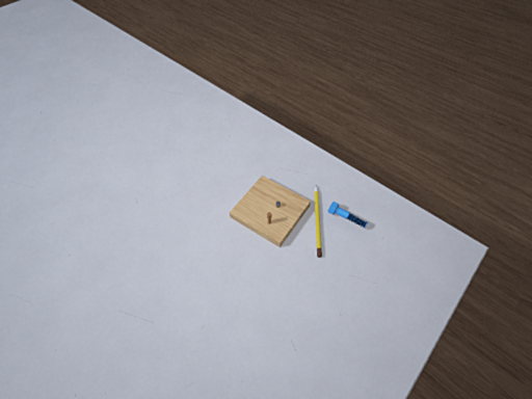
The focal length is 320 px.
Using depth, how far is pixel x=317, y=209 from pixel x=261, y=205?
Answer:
3 in
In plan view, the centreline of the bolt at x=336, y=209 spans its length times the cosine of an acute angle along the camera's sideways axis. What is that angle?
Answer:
34 degrees
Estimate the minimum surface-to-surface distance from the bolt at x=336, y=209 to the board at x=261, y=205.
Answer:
1 in
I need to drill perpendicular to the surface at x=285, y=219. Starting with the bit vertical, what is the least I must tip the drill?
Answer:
0 degrees
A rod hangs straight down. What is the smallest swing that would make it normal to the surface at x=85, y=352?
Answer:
0 degrees
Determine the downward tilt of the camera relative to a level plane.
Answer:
55 degrees
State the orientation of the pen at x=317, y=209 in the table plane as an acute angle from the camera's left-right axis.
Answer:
87 degrees
